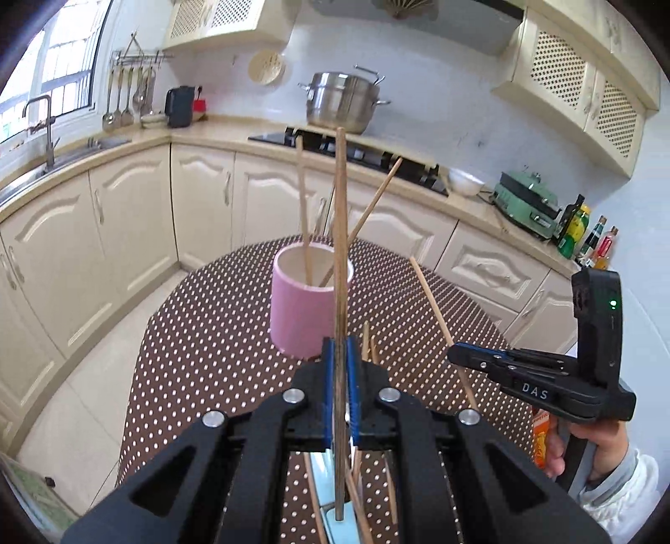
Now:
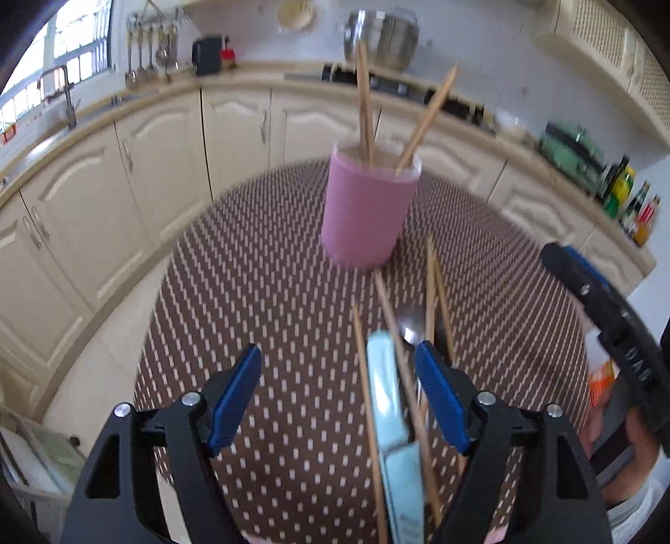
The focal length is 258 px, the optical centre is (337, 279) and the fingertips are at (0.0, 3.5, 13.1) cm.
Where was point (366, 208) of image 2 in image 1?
[300, 313]
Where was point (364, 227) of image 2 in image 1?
[301, 327]
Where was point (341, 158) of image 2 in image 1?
[281, 271]
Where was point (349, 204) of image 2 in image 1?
[287, 310]
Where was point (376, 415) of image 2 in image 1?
[316, 479]
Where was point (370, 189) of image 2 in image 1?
[304, 298]
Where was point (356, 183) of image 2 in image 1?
[293, 293]
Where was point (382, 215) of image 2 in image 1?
[315, 317]
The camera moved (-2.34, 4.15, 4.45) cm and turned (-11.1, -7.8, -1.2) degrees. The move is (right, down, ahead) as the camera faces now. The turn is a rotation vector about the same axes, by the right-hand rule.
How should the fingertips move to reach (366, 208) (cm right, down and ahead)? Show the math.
Match in image 1: (300, 313)
Lens distortion: small
Without the rotation = (300, 313) rotated by (11.1, 7.8, 1.2) degrees = (335, 262)
Shift in y = 262 − 208 = 54 px
Pixels from centre = 262 − 279 = -17 px
Depth = (focal length × move down − pixels from centre × move ahead) ÷ shift = (258 × 4.15 − (-17) × 4.45) ÷ 54 = (1070.7 − (-75.65)) ÷ 54 = 1146.35 ÷ 54 = 21.2 cm
Right of the camera ≈ 2.5 cm
Down from the camera ≈ -6.1 cm
Offset = (right, down, depth) − fingertips = (2.5, -6.1, 21.2) − (0.0, 3.5, 13.1) = (2.5, -9.6, 8.1) cm
Between the fingers? no
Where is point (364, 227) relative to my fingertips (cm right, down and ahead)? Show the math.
Match in image 1: (301, 327)
Lens distortion: small
Without the rotation = (301, 327) rotated by (11.1, 7.8, 1.2) degrees = (336, 276)
Shift in y = 276 − 227 = 49 px
Pixels from centre = 276 − 279 = -3 px
Depth = (focal length × move down − pixels from centre × move ahead) ÷ shift = (258 × 4.15 − (-3) × 4.45) ÷ 49 = (1070.7 − (-13.35)) ÷ 49 = 1084.05 ÷ 49 = 22.1 cm
Right of the camera ≈ 2.4 cm
Down from the camera ≈ -4.6 cm
Offset = (right, down, depth) − fingertips = (2.4, -4.6, 22.1) − (0.0, 3.5, 13.1) = (2.4, -8.1, 9.0) cm
Between the fingers? no
